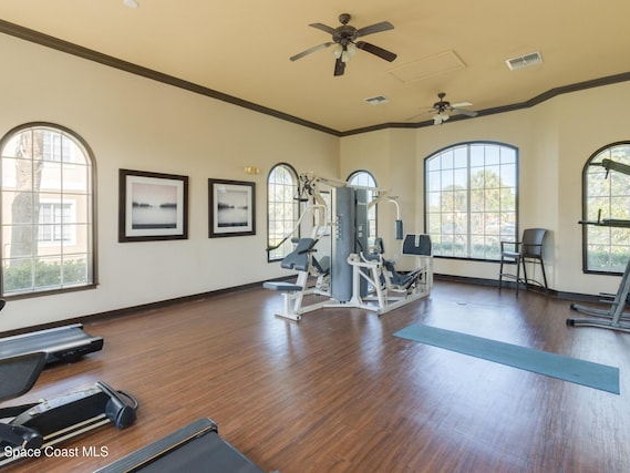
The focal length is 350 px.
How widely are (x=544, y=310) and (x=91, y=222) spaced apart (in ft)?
21.6

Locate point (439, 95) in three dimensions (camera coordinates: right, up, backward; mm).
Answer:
(2207, 2503, -6148)

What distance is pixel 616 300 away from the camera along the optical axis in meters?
4.39

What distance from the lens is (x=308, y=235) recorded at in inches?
304

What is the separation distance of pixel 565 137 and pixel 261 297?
5.82 metres

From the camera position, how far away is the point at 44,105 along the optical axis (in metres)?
4.19

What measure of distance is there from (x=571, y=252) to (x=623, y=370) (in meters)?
3.20

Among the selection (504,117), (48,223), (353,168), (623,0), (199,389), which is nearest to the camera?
(199,389)

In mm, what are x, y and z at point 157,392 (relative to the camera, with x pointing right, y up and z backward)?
(-1267, -1258, -2779)

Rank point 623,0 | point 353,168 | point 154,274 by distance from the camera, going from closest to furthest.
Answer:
point 623,0 → point 154,274 → point 353,168

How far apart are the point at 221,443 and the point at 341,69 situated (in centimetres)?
386

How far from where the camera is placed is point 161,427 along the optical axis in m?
2.32

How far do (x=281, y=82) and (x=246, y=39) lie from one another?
1.38 m

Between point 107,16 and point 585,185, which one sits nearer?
point 107,16

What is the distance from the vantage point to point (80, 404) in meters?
2.34

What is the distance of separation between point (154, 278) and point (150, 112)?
8.19ft

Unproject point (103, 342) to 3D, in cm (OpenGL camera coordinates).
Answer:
(-227, -114, -370)

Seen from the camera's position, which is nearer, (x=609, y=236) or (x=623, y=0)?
(x=623, y=0)

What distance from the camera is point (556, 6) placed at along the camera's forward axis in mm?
3588

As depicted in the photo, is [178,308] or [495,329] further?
[178,308]

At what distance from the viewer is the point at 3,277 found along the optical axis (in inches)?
155

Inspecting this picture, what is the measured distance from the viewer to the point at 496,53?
4641 mm

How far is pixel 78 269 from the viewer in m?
4.57
